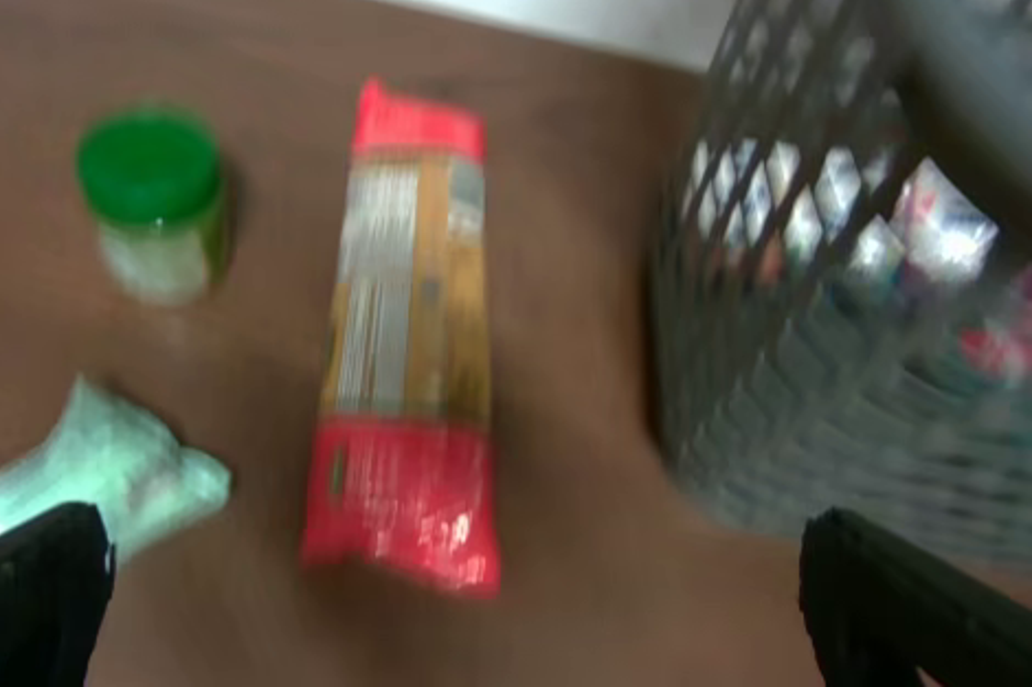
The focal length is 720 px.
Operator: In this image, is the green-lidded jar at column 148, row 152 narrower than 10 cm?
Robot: yes
